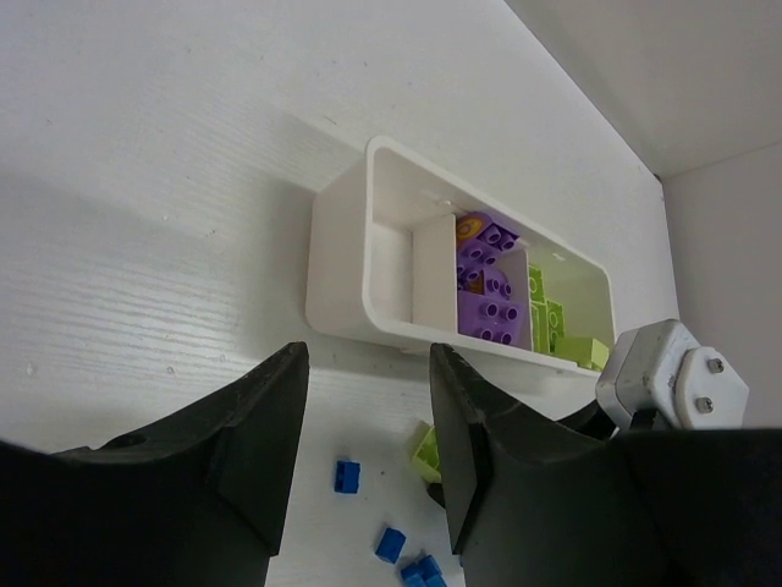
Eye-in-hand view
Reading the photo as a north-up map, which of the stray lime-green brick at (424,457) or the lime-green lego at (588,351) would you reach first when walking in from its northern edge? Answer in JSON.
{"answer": "the lime-green lego"}
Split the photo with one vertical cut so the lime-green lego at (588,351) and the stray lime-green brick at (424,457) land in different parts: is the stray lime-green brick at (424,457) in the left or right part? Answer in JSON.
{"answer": "left"}
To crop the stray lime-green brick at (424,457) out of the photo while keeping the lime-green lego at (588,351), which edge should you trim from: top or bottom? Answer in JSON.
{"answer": "bottom"}
